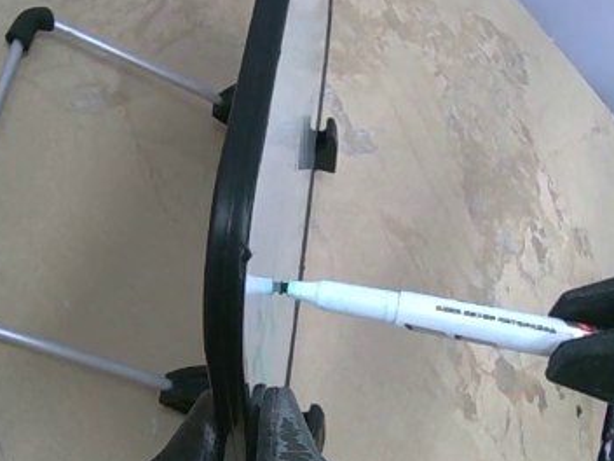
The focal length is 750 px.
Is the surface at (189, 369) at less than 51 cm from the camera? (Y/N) Y
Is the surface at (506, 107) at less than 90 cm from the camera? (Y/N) Y
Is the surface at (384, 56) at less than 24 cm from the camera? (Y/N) N
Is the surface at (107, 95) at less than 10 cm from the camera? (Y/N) N
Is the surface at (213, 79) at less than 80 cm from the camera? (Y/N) Y
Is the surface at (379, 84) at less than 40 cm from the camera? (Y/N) N
